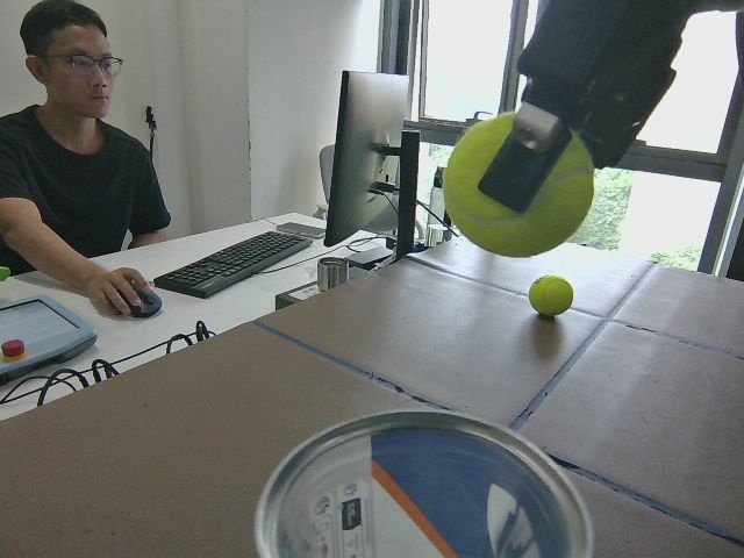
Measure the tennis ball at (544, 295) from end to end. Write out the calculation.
Physical span ≈ 6.4 cm
Endpoints: (529, 295), (572, 295)
Apparent span = 572 − 529 = 43 px
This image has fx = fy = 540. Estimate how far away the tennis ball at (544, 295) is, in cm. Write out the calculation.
Depth = focal length × physical span / apparent span = 540 × 6.4 / 43 = 80.4 cm
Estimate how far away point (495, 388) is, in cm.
65.6
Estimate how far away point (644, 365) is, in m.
0.735
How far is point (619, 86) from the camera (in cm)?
27.3
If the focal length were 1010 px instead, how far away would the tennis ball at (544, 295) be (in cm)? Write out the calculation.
Depth = focal length × physical span / apparent span = 1010 × 6.4 / 43 = 150.3 cm
